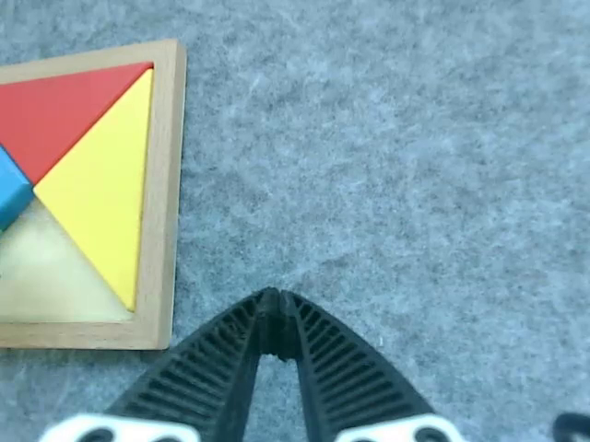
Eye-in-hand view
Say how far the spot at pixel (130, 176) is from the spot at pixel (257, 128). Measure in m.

0.051 metres

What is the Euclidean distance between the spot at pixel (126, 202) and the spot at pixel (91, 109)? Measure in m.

0.044 metres

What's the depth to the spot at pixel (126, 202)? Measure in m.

0.154 metres

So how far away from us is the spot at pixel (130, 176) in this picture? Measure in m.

0.156 metres

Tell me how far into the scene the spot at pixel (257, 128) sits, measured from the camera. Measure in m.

0.159 metres

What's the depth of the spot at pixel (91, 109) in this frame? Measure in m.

0.166 metres

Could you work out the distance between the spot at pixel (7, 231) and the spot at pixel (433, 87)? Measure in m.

0.177 metres

